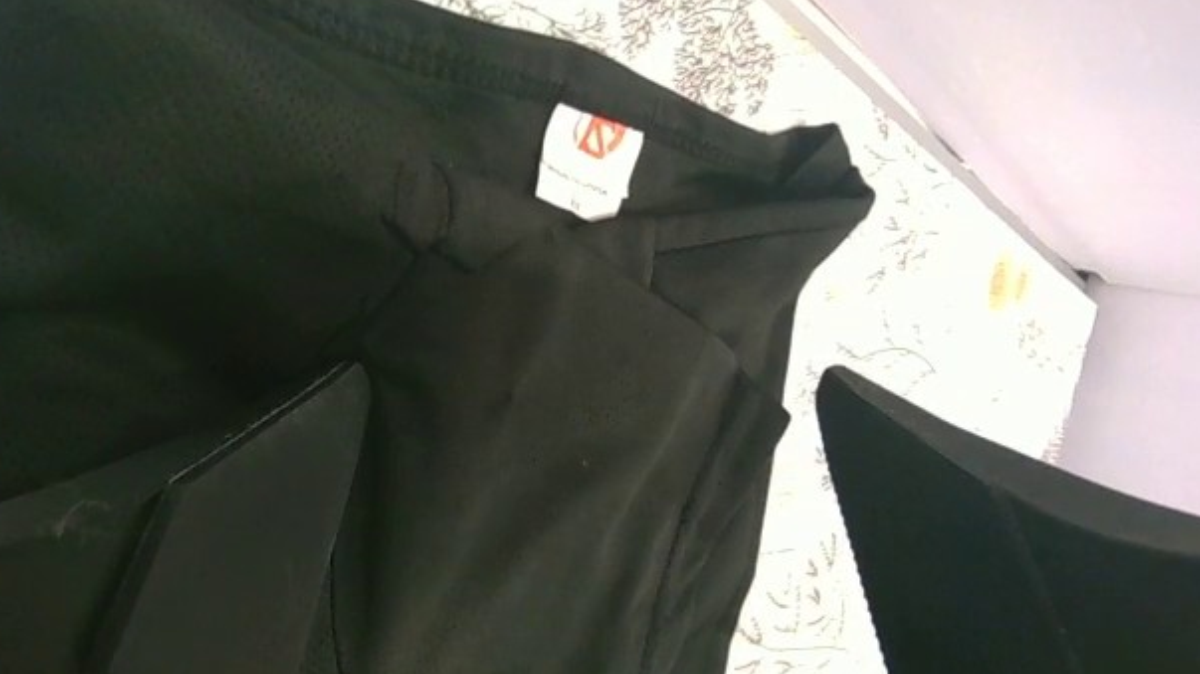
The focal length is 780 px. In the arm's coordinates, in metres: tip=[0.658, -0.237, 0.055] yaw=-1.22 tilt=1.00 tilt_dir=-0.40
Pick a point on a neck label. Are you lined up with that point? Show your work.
Neck label: pixel (590, 160)
Where the gripper would land if lowered vertically: (498, 352)
Gap right in the image ≈ 0.032 m
Gap up in the image ≈ 0.039 m
Image right, in the arm's axes = (cos(yaw), sin(yaw)) = (cos(-1.22), sin(-1.22)) = (0.344, -0.939)
Image up, in the arm's axes = (-sin(yaw), cos(yaw)) = (0.939, 0.344)
Move = gap right * image right + gap up * image up = 0.032 * (0.344, -0.939) + 0.039 * (0.939, 0.344) = (0.048, -0.017) m
Goal = tip + move = (0.658, -0.237) + (0.048, -0.017) = (0.706, -0.254) m
Length of the move = sqrt(0.048^2 + (-0.017)^2) = 0.051 m
Lined up (within 0.02 m)? 0.051 >= 0.02, so no
